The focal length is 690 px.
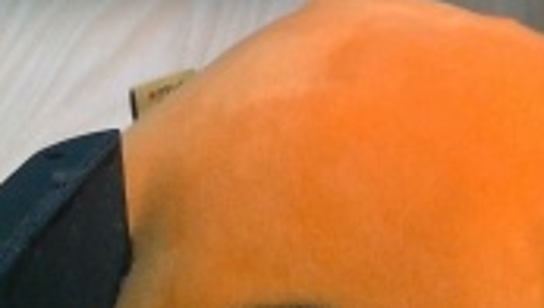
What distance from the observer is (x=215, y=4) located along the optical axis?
262 mm

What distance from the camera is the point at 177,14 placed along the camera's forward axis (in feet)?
0.851

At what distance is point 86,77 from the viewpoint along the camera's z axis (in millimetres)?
242

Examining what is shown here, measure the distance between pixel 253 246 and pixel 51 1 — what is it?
0.210 metres

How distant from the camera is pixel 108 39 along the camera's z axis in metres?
0.253

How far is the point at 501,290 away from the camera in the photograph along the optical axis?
8.2cm

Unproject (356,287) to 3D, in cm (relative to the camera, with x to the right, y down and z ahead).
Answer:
(1.1, 1.6, 8.4)

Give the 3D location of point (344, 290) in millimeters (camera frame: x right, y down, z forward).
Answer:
(9, 17, 84)

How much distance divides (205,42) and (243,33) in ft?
0.047

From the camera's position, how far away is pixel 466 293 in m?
0.082

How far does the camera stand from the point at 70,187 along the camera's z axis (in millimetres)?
77

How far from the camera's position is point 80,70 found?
0.801ft

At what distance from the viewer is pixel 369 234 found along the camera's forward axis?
0.278ft

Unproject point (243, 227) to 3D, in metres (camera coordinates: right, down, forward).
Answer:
(-0.003, 0.009, 0.088)
